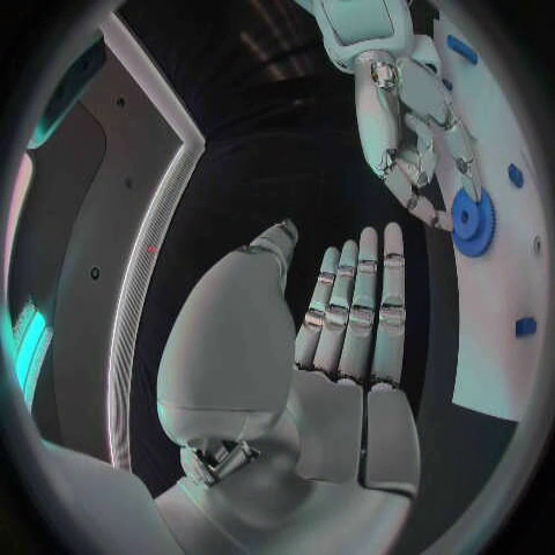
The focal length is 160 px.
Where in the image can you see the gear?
[472, 219]

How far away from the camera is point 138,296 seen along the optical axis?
868mm
